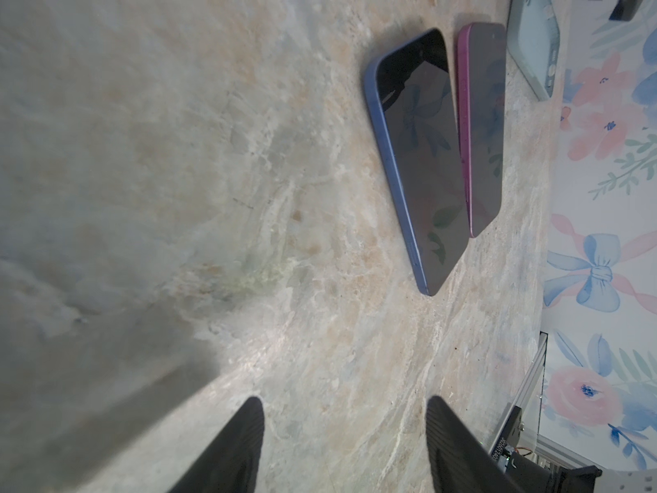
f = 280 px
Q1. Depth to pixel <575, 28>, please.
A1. The depth is 42.9 centimetres.

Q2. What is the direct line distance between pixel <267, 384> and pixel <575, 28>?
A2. Straight line: 65.1 centimetres.

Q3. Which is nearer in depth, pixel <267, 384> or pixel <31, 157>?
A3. Pixel <31, 157> is closer to the camera.

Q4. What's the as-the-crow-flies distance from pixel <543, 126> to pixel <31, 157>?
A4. 47.7 centimetres

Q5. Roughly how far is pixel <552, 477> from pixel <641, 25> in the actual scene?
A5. About 61.3 centimetres.

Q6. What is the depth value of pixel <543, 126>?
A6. Approximately 35.6 centimetres.

